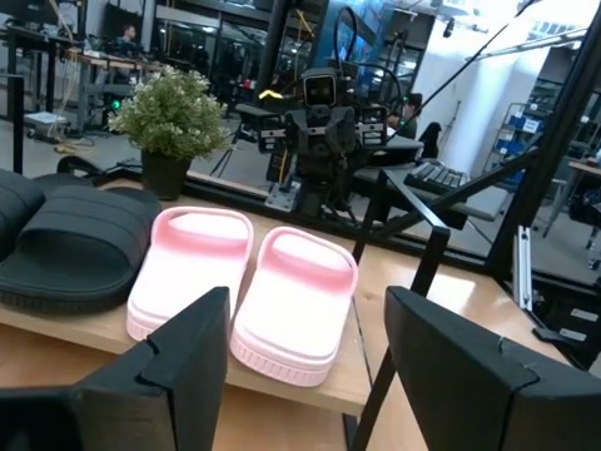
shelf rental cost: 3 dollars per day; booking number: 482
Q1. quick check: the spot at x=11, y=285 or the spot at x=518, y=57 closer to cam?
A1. The spot at x=11, y=285

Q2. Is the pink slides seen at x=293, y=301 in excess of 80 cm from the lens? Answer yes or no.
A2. No

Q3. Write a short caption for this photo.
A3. Pink and black slide sandals sit on a wooden shelf beside a potted plant, with robotic equipment behind.

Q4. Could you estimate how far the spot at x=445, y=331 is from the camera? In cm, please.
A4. Around 8.0 cm

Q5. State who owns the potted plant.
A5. I can't tell who owns the potted plant from the photo.

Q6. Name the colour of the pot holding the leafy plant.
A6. Black

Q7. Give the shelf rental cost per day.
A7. 3 dollars

